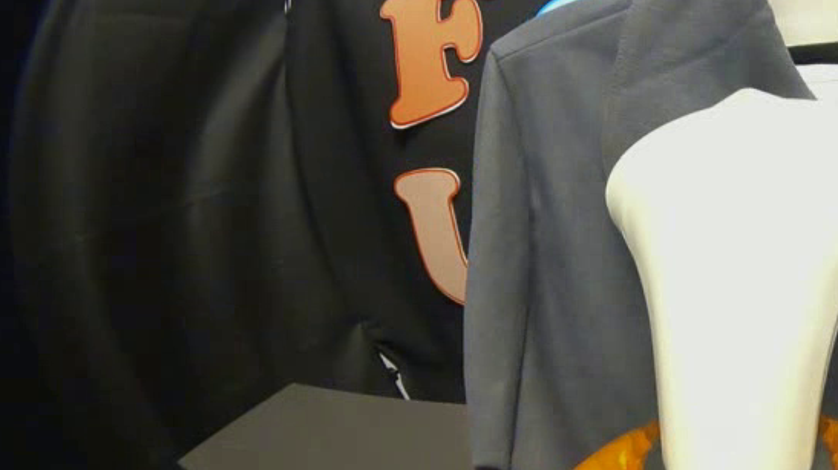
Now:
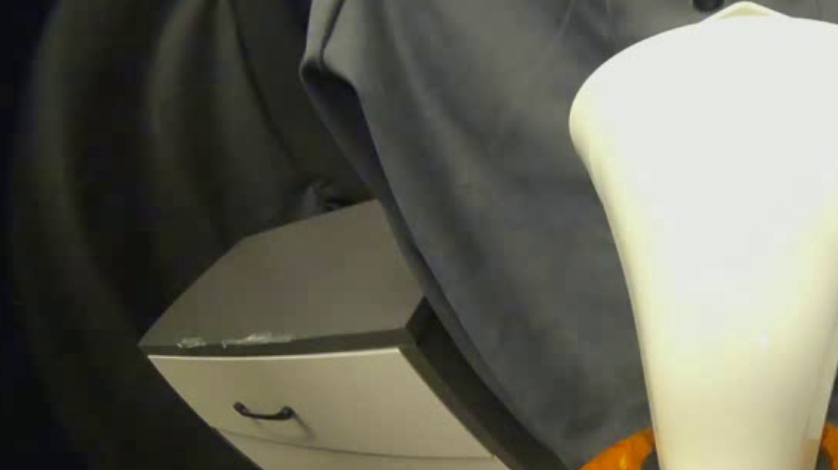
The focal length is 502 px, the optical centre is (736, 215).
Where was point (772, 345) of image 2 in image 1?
moved
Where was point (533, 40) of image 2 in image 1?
hidden
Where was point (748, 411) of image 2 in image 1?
moved
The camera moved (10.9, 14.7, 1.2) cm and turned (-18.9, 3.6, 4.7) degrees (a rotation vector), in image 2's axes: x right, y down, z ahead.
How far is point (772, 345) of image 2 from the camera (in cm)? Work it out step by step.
Same point in image 1: it moved, so can't triangulate
Depth ≈ 10.1 cm
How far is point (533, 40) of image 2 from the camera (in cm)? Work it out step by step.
Same point in image 1: hidden, so can't triangulate
Depth ≈ 23.2 cm
